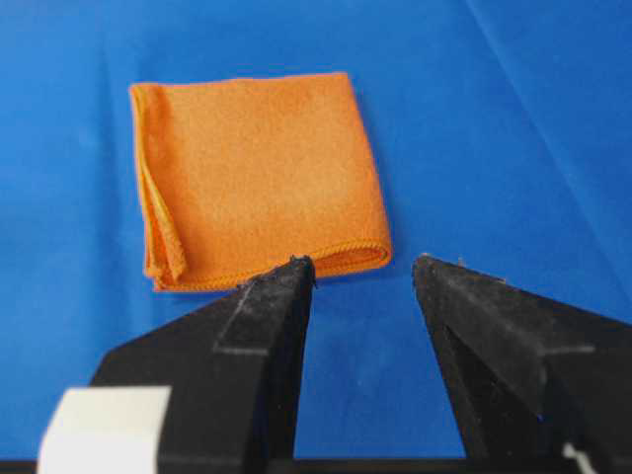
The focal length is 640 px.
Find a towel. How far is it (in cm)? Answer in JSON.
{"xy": [255, 168], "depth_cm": 39.5}
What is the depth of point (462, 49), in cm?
47.2
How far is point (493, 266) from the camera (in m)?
0.36
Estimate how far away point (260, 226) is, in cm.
37.1
